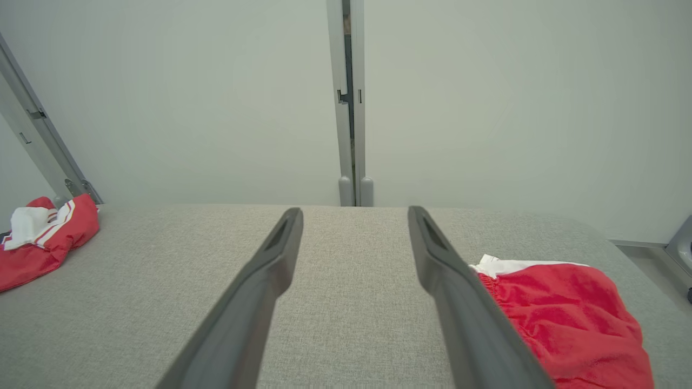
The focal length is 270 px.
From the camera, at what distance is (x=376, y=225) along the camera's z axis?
439 millimetres

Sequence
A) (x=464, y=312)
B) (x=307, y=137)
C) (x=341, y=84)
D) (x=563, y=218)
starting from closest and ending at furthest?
(x=464, y=312), (x=563, y=218), (x=341, y=84), (x=307, y=137)

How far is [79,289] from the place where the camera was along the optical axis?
1.143 ft

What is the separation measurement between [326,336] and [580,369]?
0.717 ft

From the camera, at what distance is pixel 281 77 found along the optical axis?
70.7 cm

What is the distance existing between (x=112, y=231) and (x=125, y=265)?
0.415 feet

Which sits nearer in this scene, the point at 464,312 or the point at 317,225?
the point at 464,312

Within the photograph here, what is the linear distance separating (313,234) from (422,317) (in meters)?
0.201

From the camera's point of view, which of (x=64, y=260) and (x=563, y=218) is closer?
(x=64, y=260)

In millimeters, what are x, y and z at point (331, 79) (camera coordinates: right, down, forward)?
(-34, -298, 696)

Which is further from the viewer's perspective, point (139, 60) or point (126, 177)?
point (126, 177)

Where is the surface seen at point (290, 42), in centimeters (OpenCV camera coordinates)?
(-13.5, -37.5, 66.1)

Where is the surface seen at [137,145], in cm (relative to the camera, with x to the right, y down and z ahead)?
(-68.3, -15.9, 86.4)

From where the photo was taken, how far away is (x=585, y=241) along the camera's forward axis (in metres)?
0.404

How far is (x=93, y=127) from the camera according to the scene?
84.6cm

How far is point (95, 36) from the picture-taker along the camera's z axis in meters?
0.696

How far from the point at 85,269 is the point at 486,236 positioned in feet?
1.978

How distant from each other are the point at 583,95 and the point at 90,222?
1.067m

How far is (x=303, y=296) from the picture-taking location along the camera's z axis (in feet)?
1.055

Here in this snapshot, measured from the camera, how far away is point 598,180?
2.331ft

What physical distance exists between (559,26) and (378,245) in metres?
0.631

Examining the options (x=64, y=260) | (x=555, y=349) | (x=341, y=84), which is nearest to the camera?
(x=555, y=349)

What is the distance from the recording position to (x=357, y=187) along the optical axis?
2.847 feet
